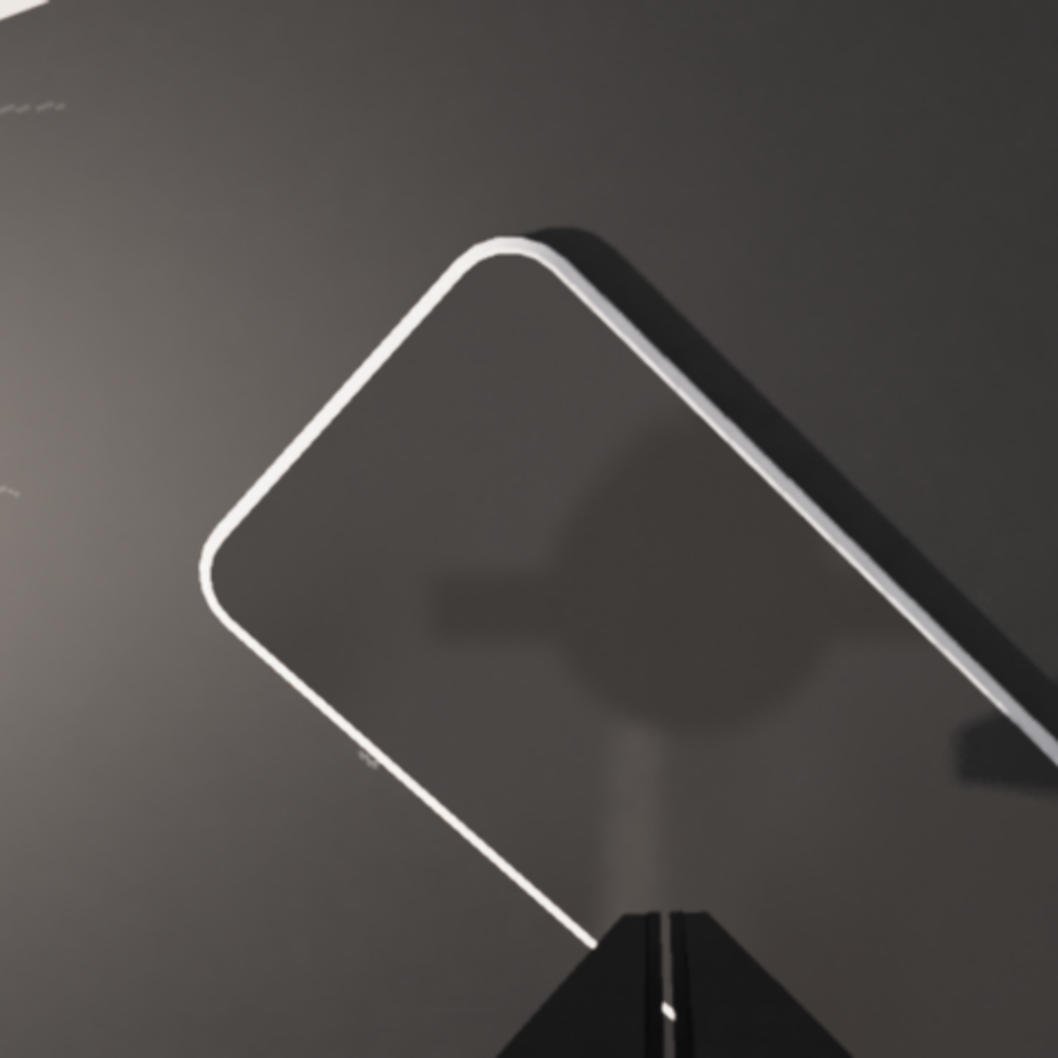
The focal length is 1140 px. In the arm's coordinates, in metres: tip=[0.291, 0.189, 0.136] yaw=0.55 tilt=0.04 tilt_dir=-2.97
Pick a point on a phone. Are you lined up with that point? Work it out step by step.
Phone: pixel (686, 684)
Going straight down, the gripper lands at: (671, 788)
Gap right in the picture ≈ 0.004 m
Gap up in the picture ≈ 0.018 m
Picture right, in the arm's axes = (cos(yaw), sin(yaw)) = (cos(0.55), sin(0.55)) = (0.853, 0.523)
Picture up, in the arm's axes = (-sin(yaw), cos(yaw)) = (-0.523, 0.853)
Move = gap right · picture right + gap up · picture up = 0.004 · (0.853, 0.523) + 0.018 · (-0.523, 0.853) = (-0.006, 0.017) m
Target = tip + move = (0.291, 0.189) + (-0.006, 0.017) = (0.285, 0.206) m
Length of the move = √((-0.006)² + 0.017²) = 0.018 m
Lined up (within 0.02 m)? 0.018 < 0.02, so yes
